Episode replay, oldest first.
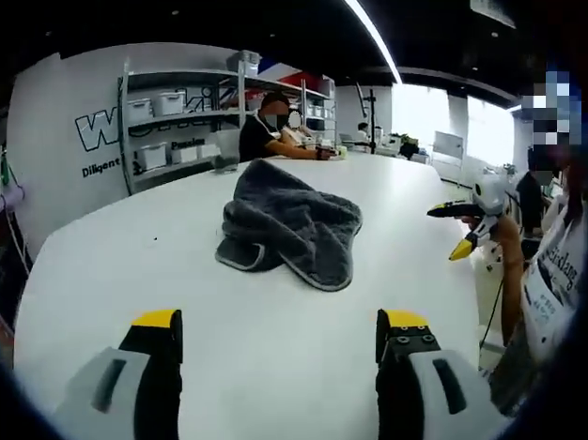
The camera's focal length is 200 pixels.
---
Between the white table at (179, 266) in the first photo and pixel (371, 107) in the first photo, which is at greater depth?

It would be pixel (371, 107) in the first photo.

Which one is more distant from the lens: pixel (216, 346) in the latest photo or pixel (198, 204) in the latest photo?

Looks like pixel (198, 204) in the latest photo.

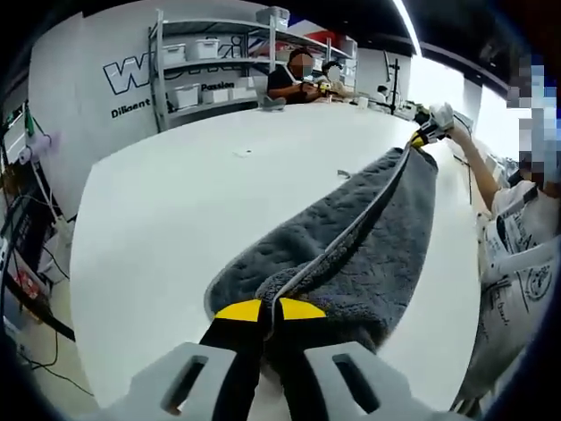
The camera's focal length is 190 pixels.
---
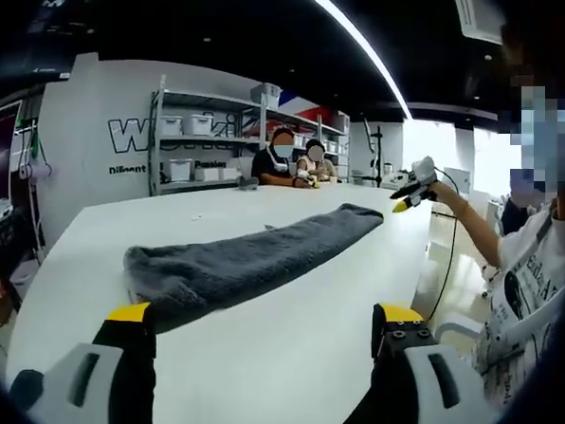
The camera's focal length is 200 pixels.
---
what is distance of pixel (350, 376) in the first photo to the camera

That's 5.7 inches.

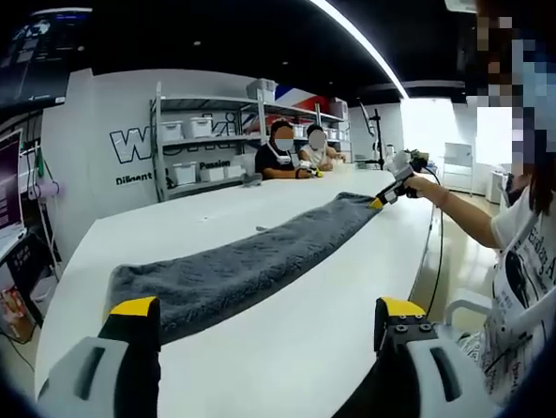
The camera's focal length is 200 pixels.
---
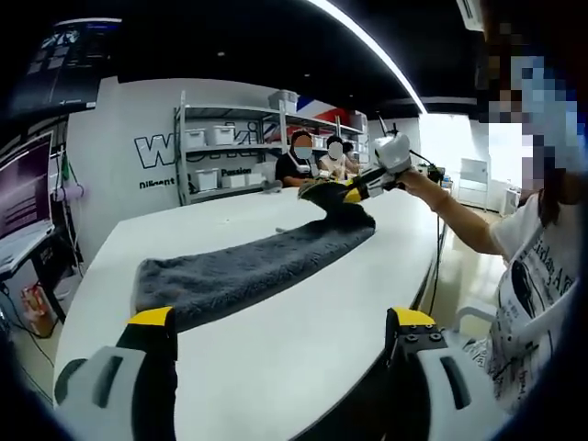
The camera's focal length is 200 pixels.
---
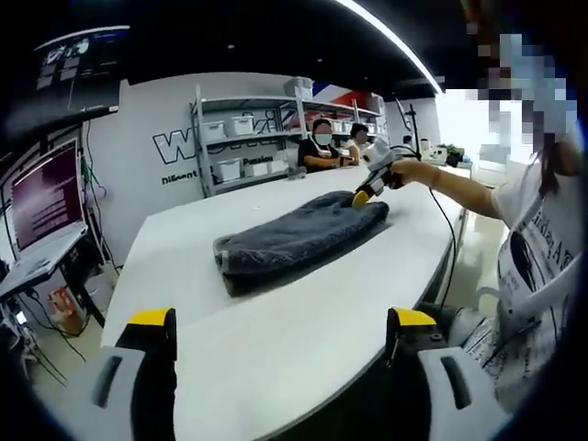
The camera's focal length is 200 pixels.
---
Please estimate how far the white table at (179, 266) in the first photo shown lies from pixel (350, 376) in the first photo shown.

That's roughly 11.9 inches.

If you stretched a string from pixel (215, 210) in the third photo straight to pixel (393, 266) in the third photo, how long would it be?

My estimate is 23.2 inches.

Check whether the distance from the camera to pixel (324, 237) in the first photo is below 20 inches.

yes

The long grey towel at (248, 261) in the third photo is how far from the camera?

I'd estimate 11.5 inches.

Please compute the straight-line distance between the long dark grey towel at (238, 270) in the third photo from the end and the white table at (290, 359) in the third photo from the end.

The distance is about 6.4 inches.

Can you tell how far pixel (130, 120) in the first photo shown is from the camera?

Its depth is about 48.7 inches.

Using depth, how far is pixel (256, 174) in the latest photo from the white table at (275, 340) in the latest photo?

Looks like 96.6 inches.

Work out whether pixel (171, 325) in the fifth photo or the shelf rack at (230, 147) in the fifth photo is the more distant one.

The shelf rack at (230, 147) in the fifth photo, by depth.

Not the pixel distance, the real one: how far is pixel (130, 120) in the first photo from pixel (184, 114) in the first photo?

About 23.4 inches.

